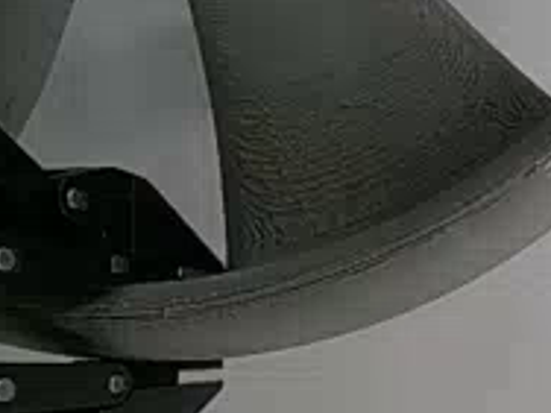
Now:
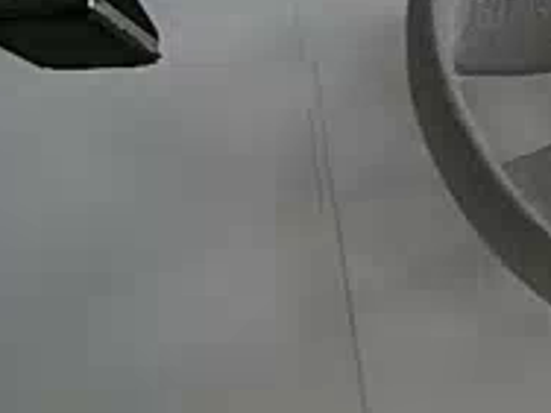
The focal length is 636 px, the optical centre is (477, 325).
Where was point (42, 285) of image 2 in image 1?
out of view
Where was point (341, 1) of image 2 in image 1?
out of view
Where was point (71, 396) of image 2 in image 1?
out of view
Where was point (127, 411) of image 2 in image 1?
out of view
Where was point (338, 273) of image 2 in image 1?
out of view
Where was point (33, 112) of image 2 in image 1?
out of view
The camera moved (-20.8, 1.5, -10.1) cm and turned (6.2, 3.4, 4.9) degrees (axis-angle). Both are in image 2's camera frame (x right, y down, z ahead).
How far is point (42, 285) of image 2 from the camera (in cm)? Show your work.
Same point in image 1: out of view, so can't triangulate
Depth by eye ≈ 34.8 cm
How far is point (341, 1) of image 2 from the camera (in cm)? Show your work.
Same point in image 1: out of view, so can't triangulate
Depth by eye ≈ 38.7 cm
